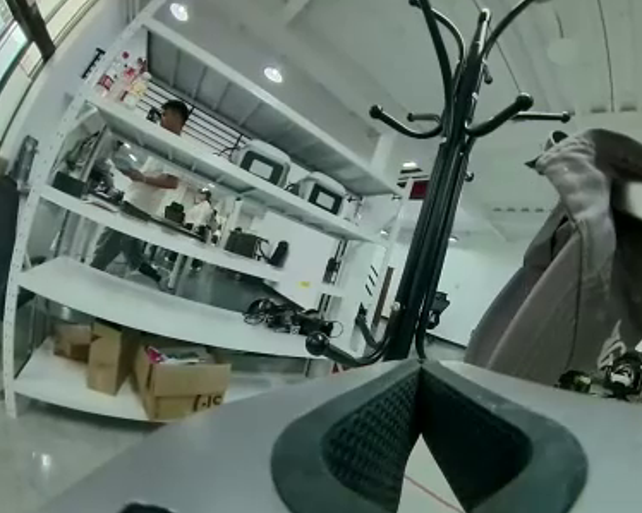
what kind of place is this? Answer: It looks like an indoor workshop or lab with white walls and ceiling lights.
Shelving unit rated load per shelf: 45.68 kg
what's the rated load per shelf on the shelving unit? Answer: The shelving unit is rated for 45.68 kg per shelf.
camera to the surface at (536, 205) longer than camera to the rack at pixel (443, 153)? Answer: Yes
Estimate the distance from the camera to the jacket at pixel (567, 259). Report lengths in cm. Round it. Answer: Roughly 9 cm.
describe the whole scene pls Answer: A tilted wide-angle view shows a white metal shelving unit on the left holding cardboard boxes, cables and equipment, with people visible behind it. A black coat stand is near the center and a grayish garment hangs on the right. Dark gripper fingers are at the bottom of the frame.
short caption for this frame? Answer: Gripper view of a workshop storage area
